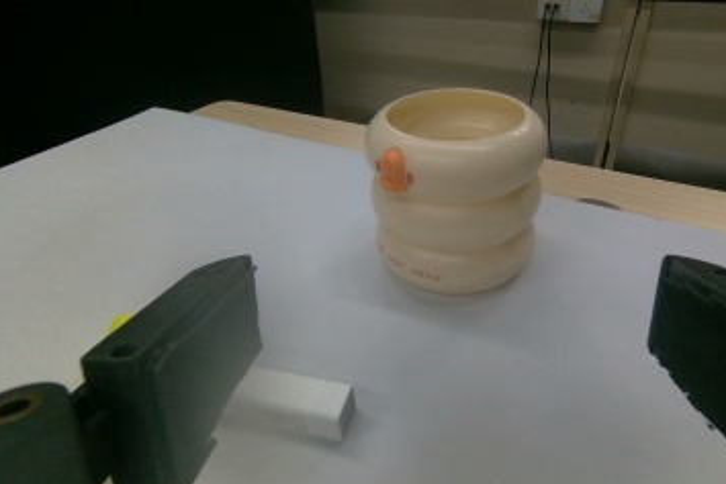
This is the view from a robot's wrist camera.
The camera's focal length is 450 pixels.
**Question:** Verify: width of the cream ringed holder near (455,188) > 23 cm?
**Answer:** no

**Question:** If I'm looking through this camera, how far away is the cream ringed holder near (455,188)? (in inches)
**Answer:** approximately 8.8 in

